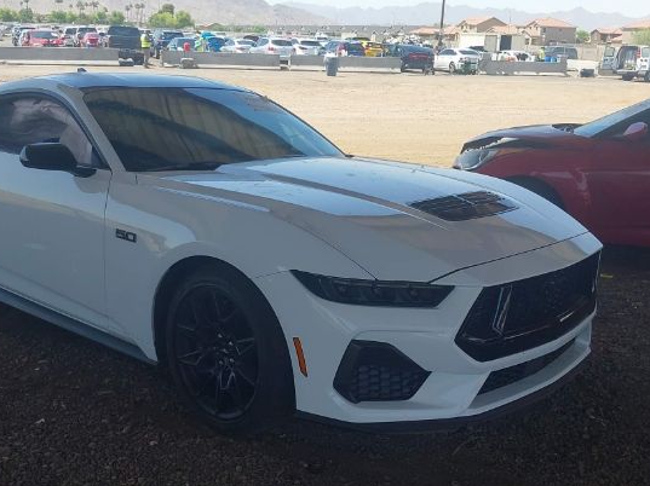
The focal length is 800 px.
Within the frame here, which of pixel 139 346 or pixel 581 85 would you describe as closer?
pixel 139 346

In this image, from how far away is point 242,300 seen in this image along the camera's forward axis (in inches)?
130

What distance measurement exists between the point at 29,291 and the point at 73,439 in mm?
1171

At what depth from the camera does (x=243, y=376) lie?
3419 mm

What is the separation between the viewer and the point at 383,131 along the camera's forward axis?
1651 cm

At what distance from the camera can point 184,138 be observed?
169 inches

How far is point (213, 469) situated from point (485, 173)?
4.52 meters

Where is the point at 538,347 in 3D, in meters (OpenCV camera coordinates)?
(0.90, 0.44, 3.41)

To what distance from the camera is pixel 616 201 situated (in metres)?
6.52

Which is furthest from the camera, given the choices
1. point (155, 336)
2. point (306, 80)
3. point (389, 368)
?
point (306, 80)

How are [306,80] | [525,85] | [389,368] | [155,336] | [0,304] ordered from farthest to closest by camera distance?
[525,85] → [306,80] → [0,304] → [155,336] → [389,368]

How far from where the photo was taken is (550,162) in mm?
6806

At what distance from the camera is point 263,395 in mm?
3317

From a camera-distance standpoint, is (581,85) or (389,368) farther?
(581,85)

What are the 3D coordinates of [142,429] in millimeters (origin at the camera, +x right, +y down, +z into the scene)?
(-853, 872, 3701)

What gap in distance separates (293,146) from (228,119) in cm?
42

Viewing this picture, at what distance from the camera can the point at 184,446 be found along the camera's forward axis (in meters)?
3.55

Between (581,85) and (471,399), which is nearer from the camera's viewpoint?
(471,399)

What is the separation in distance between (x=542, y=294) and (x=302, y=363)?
1084mm

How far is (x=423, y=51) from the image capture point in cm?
4379

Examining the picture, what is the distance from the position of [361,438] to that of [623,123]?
14.0ft

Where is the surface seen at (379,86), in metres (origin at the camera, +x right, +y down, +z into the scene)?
(2.07, -5.99, 30.66)

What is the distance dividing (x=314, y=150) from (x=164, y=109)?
0.93 meters
